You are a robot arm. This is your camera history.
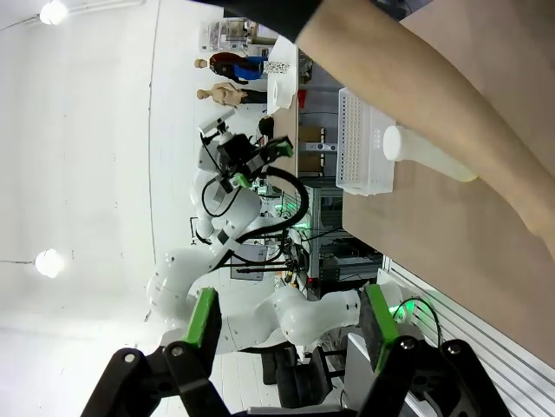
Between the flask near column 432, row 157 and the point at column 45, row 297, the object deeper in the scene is the point at column 45, row 297.
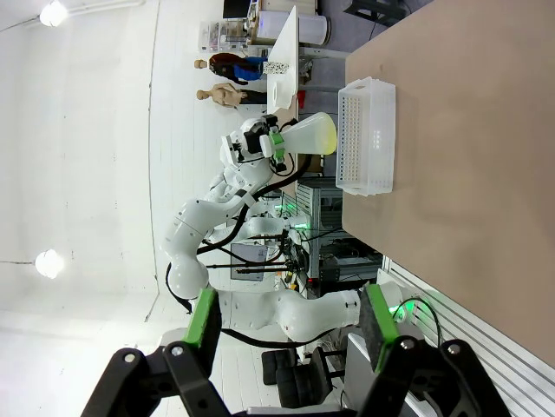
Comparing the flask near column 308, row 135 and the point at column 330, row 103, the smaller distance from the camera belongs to the flask near column 308, row 135.
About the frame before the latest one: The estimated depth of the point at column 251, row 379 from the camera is 2.9 m.
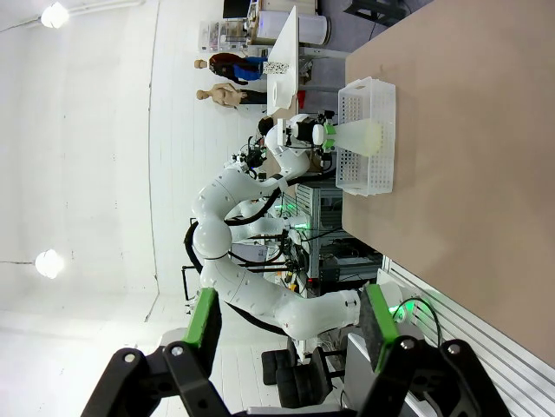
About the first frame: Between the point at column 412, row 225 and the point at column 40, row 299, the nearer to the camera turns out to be the point at column 412, row 225.
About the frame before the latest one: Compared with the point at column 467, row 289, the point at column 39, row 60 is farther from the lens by 3.4 m.
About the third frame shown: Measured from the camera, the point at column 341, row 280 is 2.2 m away.
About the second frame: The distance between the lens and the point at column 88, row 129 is 4.4 m.
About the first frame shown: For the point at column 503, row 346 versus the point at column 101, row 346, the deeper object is the point at column 101, row 346.
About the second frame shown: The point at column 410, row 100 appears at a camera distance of 0.6 m.
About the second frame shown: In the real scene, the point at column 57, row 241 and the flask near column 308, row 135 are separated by 5.5 m, point to point.
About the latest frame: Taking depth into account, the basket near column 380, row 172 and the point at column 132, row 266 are 5.0 m apart.
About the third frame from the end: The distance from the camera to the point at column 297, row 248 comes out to 2.2 m.
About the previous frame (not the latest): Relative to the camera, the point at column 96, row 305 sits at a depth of 4.3 m.
